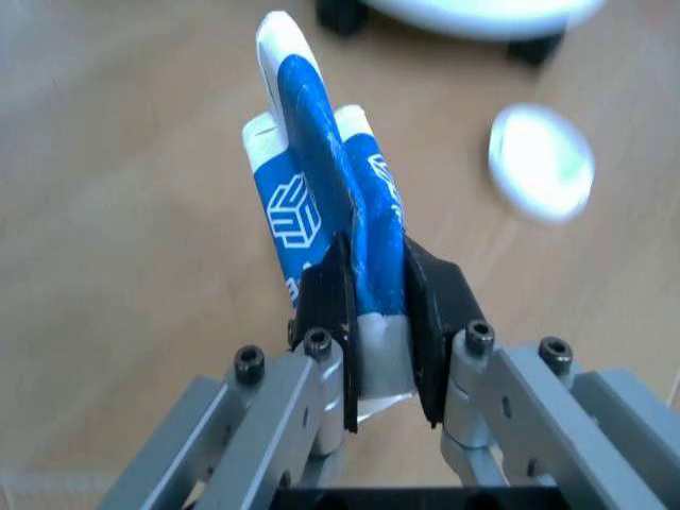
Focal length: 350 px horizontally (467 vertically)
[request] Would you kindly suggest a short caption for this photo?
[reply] Robot gripper holding a blue and white item
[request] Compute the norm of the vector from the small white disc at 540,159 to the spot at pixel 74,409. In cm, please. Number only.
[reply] 44.5
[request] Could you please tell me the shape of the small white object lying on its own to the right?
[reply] It is round, like a disc.
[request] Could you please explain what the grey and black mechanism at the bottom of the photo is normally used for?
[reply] It is normally used for grasping and holding objects.
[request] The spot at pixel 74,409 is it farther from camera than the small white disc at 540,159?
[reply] no
